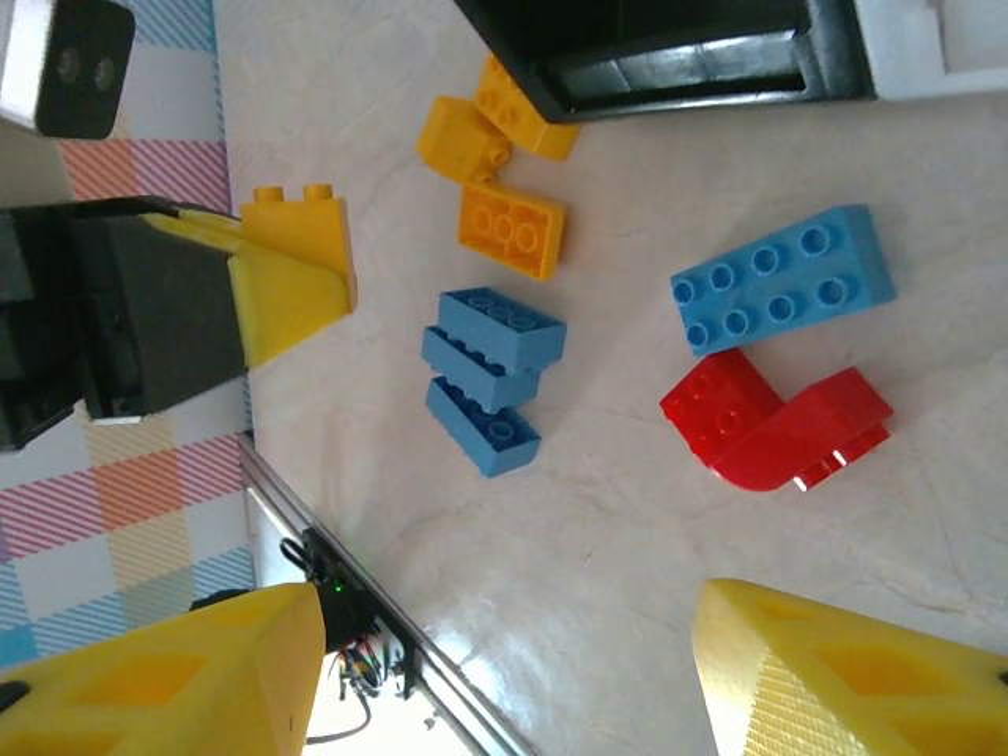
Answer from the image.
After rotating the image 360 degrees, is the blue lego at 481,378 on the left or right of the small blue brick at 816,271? left
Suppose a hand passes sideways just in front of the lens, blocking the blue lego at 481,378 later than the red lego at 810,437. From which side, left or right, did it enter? right
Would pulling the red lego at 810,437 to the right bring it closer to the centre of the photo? no
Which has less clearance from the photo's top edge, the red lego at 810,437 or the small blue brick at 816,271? the small blue brick
